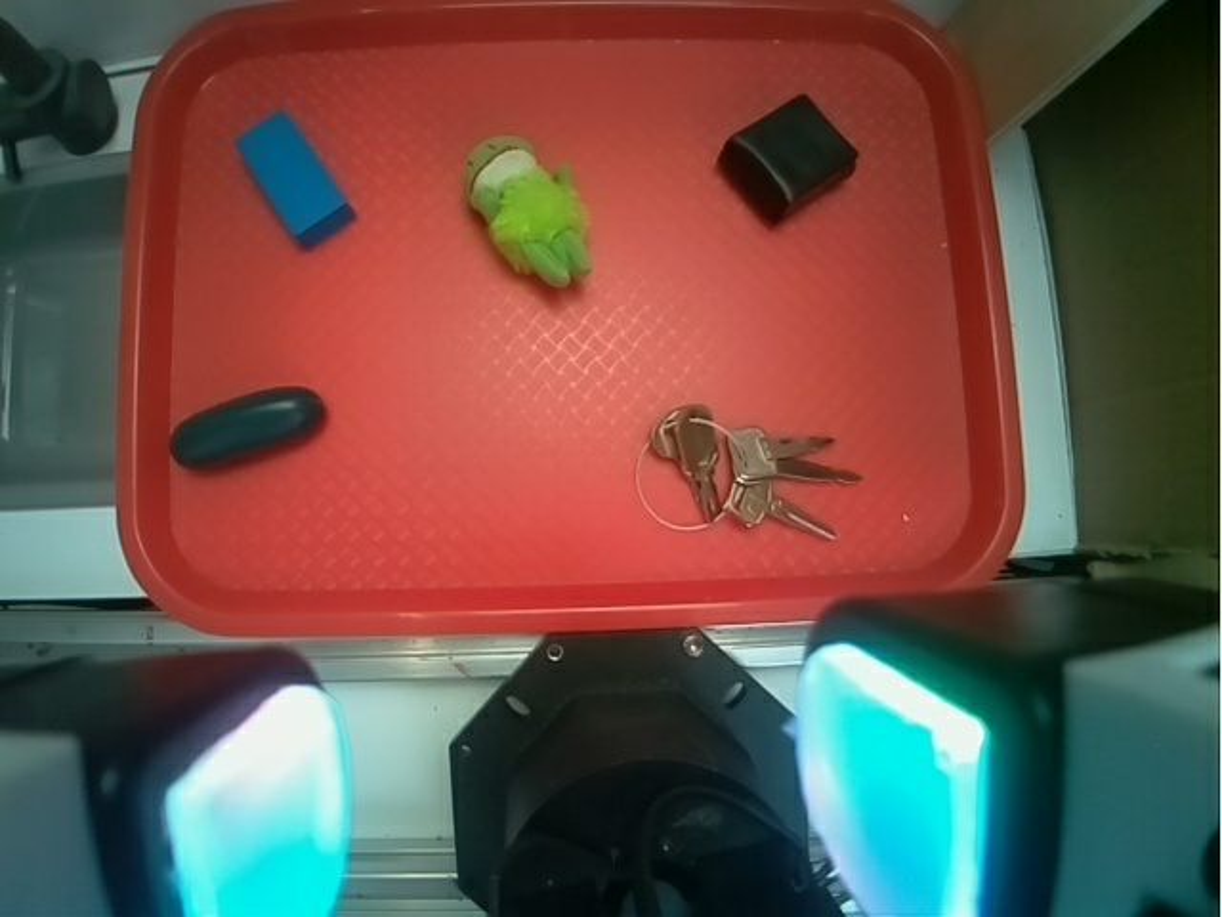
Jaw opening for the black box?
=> Approximately 5.3 cm.
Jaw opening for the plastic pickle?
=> Approximately 2.6 cm.
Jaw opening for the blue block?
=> Approximately 3.0 cm.
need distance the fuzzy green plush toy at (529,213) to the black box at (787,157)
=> About 12.4 cm apart.
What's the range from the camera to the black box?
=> I'd say 28.3 cm.
